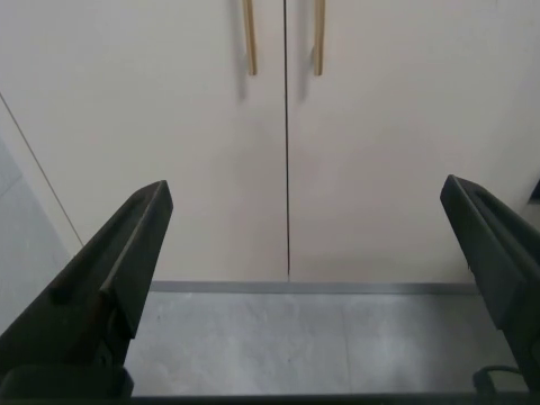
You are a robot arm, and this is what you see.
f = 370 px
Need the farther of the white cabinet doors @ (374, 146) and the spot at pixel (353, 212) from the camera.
The spot at pixel (353, 212).
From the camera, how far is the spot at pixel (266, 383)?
About 73cm.
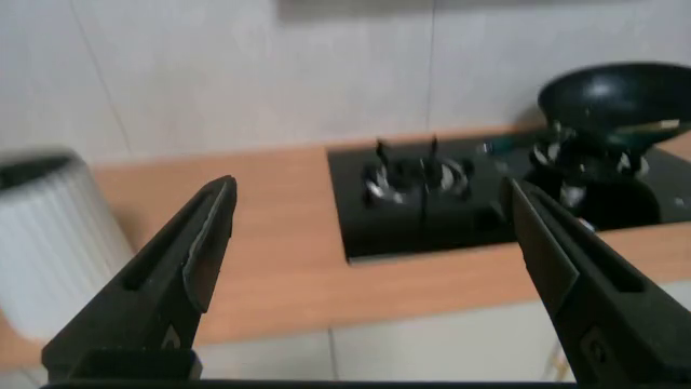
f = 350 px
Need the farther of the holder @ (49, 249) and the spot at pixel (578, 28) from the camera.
The spot at pixel (578, 28).
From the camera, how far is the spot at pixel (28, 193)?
About 37cm.
